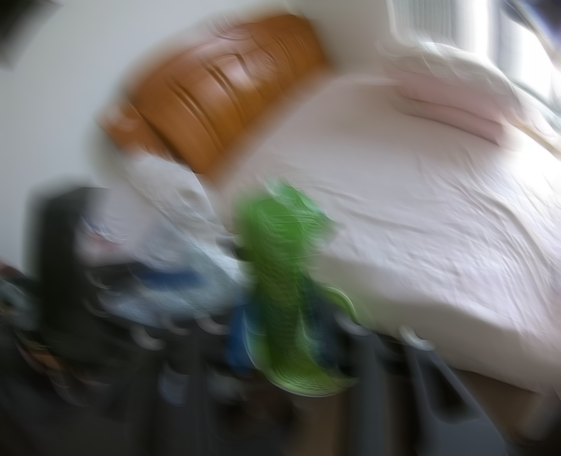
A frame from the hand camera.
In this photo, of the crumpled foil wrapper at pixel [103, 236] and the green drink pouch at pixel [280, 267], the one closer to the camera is the green drink pouch.
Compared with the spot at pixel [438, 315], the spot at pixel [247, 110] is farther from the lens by 0.480 meters.
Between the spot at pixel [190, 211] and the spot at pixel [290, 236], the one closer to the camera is the spot at pixel [290, 236].
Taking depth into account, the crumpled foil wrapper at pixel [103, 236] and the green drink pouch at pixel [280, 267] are 0.463 meters apart.
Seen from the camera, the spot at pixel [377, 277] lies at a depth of 0.482 meters.
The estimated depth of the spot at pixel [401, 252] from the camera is 0.495 meters.
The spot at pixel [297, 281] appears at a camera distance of 0.102 meters.
